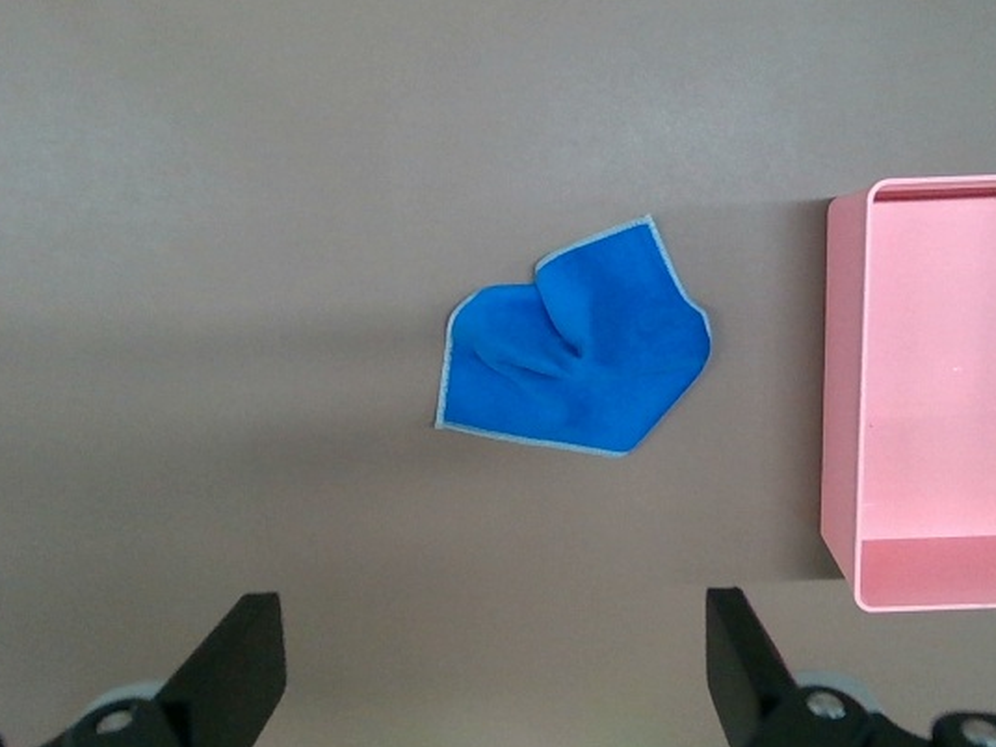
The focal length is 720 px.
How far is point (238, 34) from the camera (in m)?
0.579
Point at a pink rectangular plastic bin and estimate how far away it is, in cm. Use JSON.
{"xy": [980, 465], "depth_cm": 62.2}
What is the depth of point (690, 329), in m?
0.590
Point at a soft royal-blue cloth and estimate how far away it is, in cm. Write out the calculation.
Position in the image: (571, 359)
Edges: (439, 428), (692, 302)
Size in pixels = √((692 − 439)² + (428 − 302)²) = 283 px
Real size ≈ 24.2 cm
Distance = focal length × real size ÷ size in pixels = 720 × 24.2 ÷ 283 = 61.6 cm
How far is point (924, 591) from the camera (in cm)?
55.5
